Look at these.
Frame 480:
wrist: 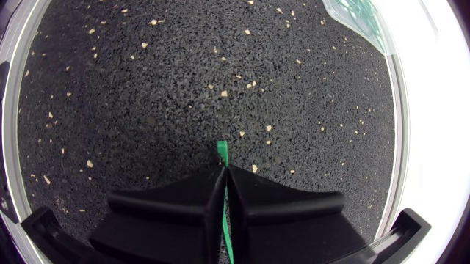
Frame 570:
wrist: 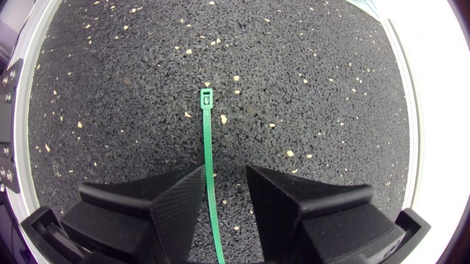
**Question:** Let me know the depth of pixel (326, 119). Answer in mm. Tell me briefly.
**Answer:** 134 mm from the camera.

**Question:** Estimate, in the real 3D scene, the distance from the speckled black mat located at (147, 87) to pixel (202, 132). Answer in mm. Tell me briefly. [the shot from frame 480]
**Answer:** Close to 49 mm.

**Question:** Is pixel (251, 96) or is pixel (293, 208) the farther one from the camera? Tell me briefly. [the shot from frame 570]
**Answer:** Pixel (251, 96), by depth.

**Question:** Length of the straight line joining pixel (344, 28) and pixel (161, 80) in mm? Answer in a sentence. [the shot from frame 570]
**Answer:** The distance is about 229 mm.

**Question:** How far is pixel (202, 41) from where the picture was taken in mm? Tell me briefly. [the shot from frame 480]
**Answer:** 113 mm from the camera.

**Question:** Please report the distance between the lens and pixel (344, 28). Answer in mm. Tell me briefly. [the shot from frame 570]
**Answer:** Around 154 mm.

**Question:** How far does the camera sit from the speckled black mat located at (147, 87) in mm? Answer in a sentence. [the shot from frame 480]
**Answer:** It's 102 mm away.

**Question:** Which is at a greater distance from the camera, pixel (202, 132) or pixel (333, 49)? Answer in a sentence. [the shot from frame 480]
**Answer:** Pixel (333, 49) is further.

